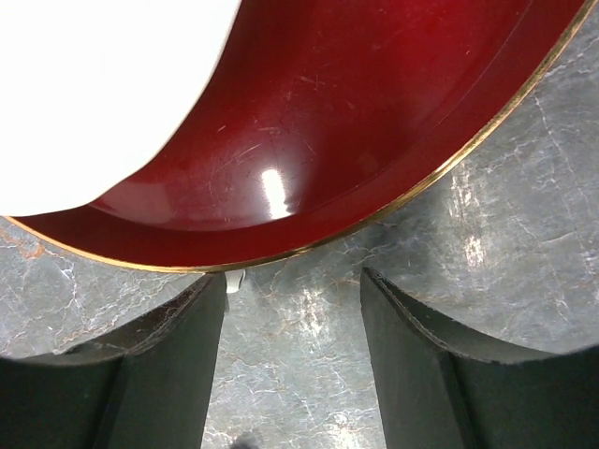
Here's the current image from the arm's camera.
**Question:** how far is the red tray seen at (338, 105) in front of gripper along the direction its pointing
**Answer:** It's 3.6 centimetres.

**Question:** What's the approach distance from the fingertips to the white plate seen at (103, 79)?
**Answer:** About 2.3 centimetres.

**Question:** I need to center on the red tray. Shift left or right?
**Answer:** I'd say right.

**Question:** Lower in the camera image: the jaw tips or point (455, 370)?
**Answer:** Point (455, 370) is lower in the camera image.

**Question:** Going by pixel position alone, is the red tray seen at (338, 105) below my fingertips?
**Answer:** No.

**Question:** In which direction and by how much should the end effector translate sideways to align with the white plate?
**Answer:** That's 5.6 centimetres left.

